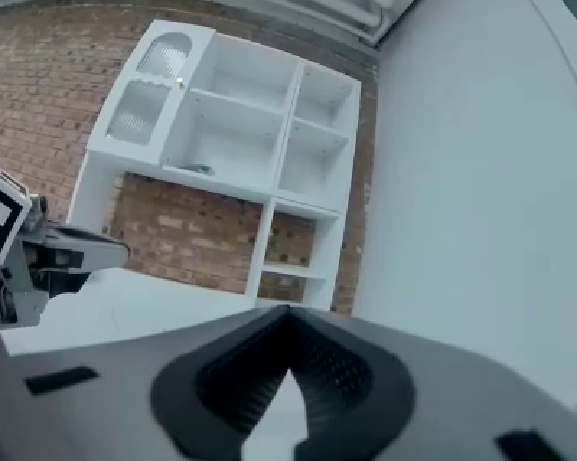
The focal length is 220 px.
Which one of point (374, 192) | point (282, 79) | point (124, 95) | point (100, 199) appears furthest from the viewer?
point (374, 192)

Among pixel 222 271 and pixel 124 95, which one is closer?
pixel 124 95

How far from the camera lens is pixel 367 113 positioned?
1.21m

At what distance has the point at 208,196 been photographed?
3.203 feet

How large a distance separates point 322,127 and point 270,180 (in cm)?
31.2

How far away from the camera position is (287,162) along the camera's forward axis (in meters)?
1.00

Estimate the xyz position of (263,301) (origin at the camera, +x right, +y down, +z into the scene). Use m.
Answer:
(-0.115, 0.325, 0.982)

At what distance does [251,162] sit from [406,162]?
2.430 ft

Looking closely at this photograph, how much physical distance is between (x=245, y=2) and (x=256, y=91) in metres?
0.80

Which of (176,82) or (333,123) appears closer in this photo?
(176,82)

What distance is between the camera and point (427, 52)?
0.79 m

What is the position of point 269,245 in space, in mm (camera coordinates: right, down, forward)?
(-94, 74, 1055)

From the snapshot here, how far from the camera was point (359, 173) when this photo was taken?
118.6 centimetres

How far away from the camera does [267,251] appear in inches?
41.47

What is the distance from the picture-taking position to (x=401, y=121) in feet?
3.23

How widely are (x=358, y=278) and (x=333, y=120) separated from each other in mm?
869

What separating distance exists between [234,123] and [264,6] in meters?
1.01

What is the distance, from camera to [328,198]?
3.074ft

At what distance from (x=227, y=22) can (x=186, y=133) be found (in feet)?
2.89

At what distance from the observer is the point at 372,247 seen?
1085 millimetres

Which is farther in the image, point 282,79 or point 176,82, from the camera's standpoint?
point 282,79

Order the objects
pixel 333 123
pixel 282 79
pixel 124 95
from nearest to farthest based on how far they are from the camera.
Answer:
1. pixel 124 95
2. pixel 282 79
3. pixel 333 123

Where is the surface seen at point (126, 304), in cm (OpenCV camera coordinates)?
(-66.3, 32.0, 78.1)
